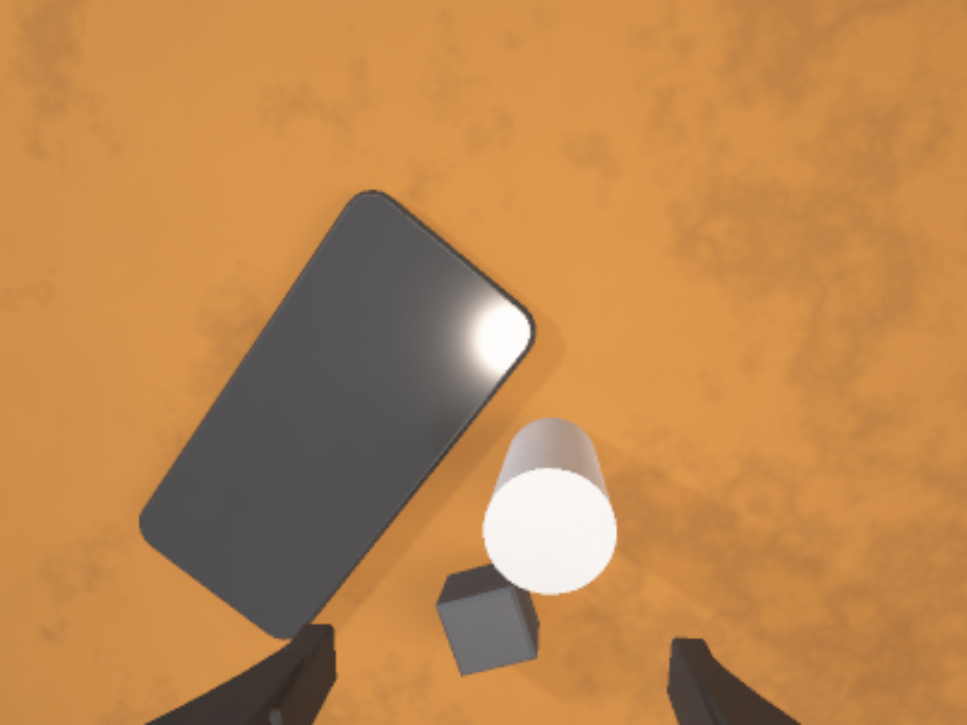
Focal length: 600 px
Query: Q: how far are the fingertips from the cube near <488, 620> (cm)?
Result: 7.4
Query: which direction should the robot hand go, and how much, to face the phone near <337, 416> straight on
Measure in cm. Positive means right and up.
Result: (-5.9, 3.3)
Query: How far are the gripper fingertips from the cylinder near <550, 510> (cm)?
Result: 3.5
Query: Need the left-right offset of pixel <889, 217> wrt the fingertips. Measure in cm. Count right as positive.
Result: 11.2
